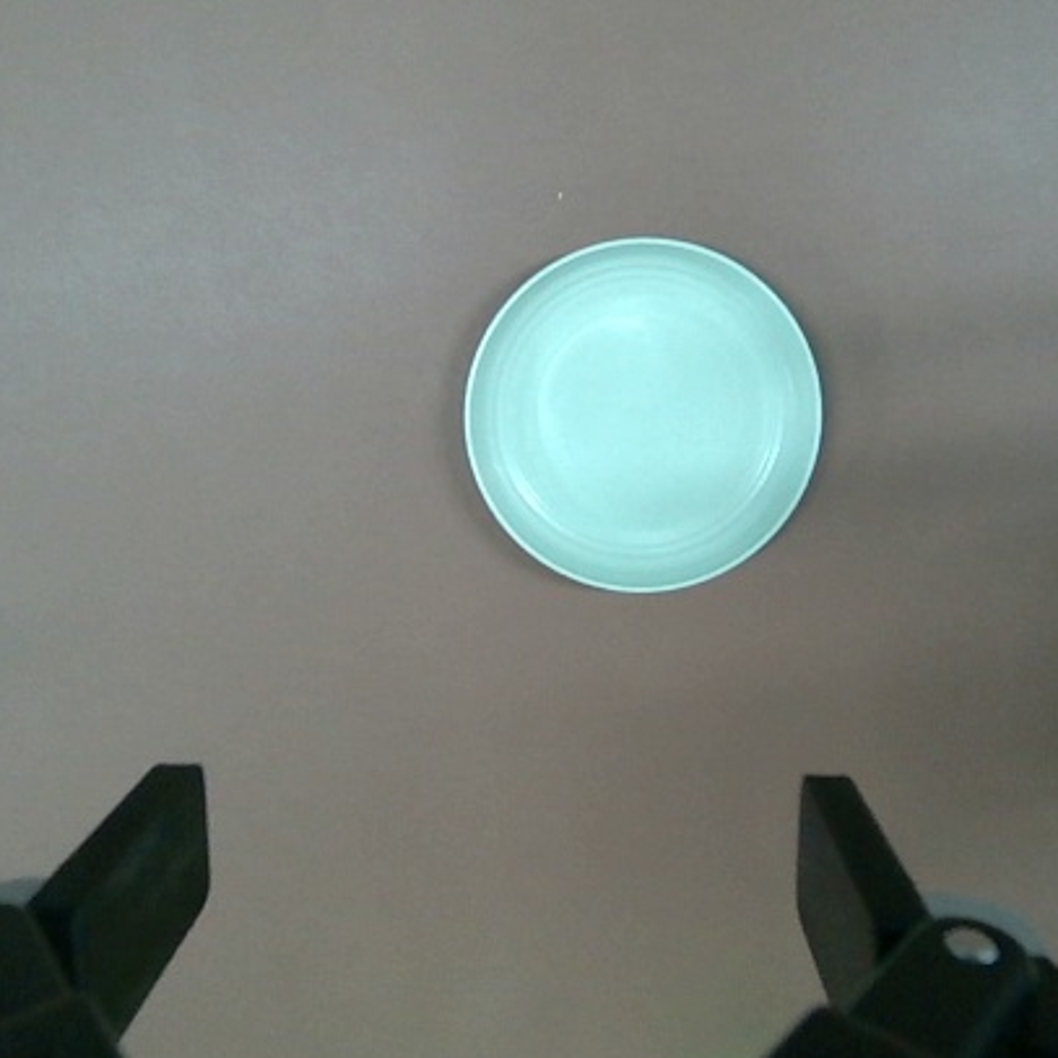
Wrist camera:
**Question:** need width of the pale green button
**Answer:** 18.6 cm

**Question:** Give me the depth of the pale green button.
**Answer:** 54.3 cm

